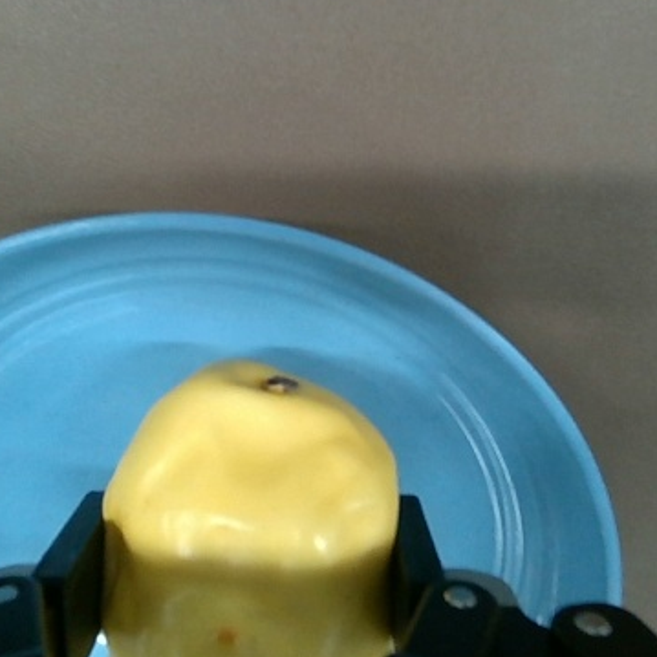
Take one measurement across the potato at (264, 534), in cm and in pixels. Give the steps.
Real size ~ 5.5 cm
Edges: (105, 534), (396, 534)
Size in the image = 396 - 105 = 291 px
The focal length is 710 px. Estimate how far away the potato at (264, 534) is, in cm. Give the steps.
Depth = focal length * real size / size in the image = 710 * 5.5 / 291 = 13.4 cm
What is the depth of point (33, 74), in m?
0.15
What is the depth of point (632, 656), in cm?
9.8
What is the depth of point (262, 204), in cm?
15.9
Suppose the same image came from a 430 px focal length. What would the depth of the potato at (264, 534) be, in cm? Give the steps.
Depth = focal length * real size / size in the image = 430 * 5.5 / 291 = 8.1 cm
